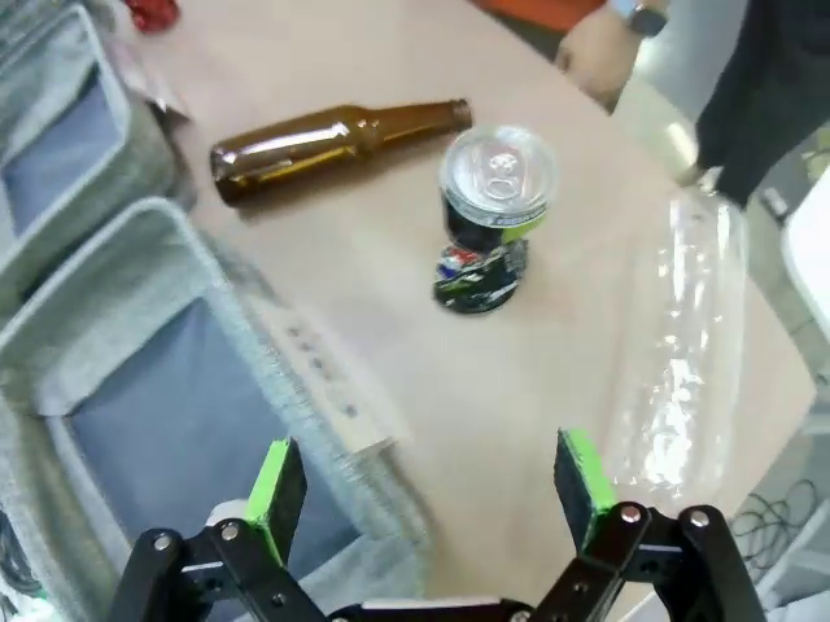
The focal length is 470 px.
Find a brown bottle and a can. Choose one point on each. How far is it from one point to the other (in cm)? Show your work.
Brown bottle: pixel (306, 145), depth ≈ 30.9 cm
Can: pixel (497, 169), depth ≈ 21.1 cm
Gap across the image ≈ 12.6 cm
Depth gap = 30.9 − 21.1 = 9.8 cm
Straight-line distance = √(gap across the image² + depth gap²) = √(12.6² + 9.8²) = 16.0 cm
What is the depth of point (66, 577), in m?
0.214
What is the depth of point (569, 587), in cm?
7.0
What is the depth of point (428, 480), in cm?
29.6
